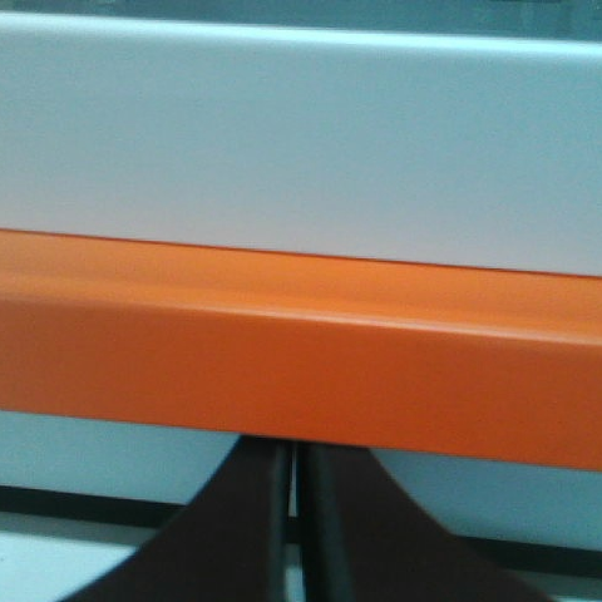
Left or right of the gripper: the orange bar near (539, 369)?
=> Looks like right.
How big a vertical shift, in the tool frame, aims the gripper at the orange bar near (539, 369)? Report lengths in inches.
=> Go 1.2 inches up.
